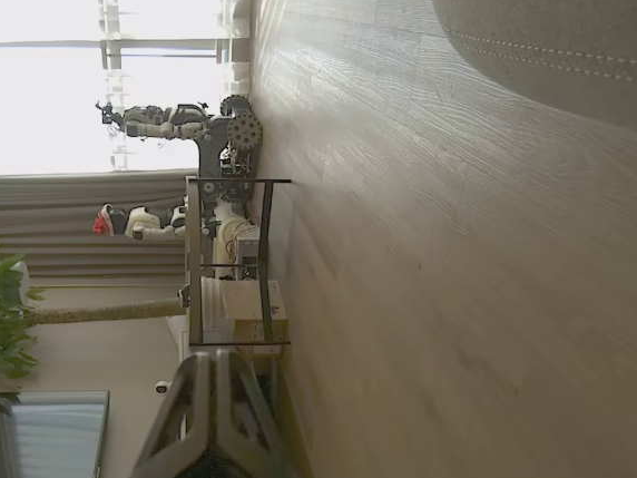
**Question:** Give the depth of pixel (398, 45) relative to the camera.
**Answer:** 1.37 m.

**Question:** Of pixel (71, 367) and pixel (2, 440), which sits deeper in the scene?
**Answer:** Pixel (71, 367).

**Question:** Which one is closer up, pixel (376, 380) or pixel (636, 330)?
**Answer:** Pixel (636, 330).

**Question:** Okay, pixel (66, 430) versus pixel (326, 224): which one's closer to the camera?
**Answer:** Pixel (326, 224).

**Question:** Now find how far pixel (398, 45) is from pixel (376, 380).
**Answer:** 0.83 m.

